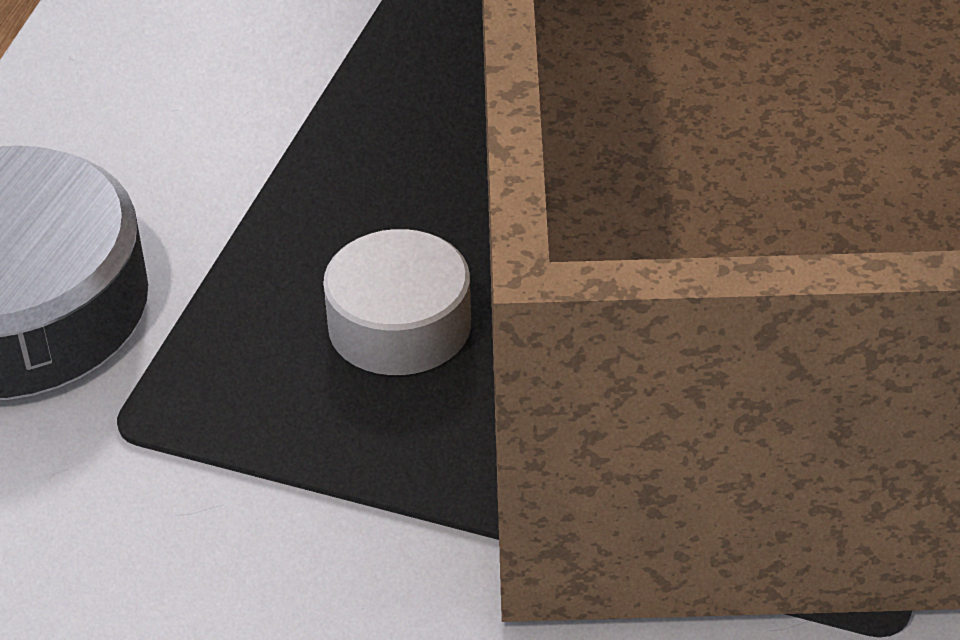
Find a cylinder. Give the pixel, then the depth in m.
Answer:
[398,301], 0.628 m

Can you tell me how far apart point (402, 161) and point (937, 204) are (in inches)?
6.91

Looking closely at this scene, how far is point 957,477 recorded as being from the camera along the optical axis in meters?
0.532

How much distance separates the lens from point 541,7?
0.760m

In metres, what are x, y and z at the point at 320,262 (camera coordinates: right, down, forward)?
(-0.051, -0.018, 0.672)

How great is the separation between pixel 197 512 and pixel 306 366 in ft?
0.202

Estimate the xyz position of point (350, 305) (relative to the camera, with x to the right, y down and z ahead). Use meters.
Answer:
(-0.038, -0.004, 0.627)

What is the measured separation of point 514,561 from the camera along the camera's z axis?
1.811 ft

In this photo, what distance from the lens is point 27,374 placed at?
0.625 metres

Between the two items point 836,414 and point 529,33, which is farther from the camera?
point 529,33

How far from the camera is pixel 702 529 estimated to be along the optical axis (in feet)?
1.785

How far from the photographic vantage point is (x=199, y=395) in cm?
63.2

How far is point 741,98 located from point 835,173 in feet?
0.158

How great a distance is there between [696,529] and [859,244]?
0.524 ft

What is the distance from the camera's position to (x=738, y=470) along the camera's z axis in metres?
0.528

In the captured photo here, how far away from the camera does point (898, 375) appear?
0.505 metres

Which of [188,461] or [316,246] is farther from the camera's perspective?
[316,246]

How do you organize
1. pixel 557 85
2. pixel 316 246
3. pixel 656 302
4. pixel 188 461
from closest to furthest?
pixel 656 302
pixel 188 461
pixel 316 246
pixel 557 85
